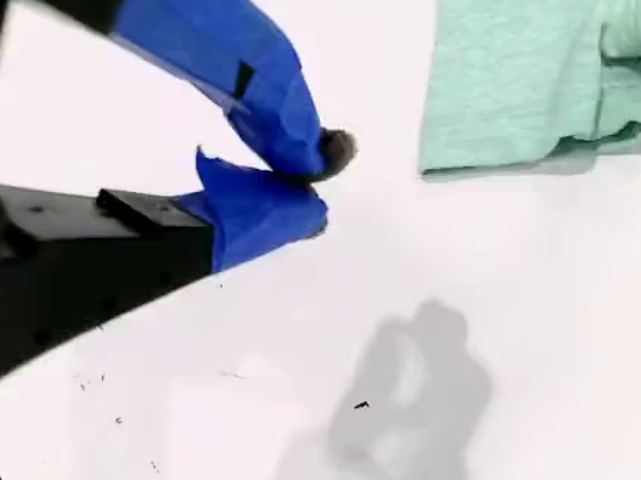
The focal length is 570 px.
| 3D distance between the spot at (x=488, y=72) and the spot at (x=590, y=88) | 3 cm. |
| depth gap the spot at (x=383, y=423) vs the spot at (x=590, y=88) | 3 cm. |
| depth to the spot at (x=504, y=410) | 15 cm. |
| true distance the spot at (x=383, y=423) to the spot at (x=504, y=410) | 4 cm. |
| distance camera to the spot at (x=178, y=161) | 22 cm. |
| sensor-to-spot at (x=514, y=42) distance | 15 cm. |
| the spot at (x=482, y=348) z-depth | 15 cm. |
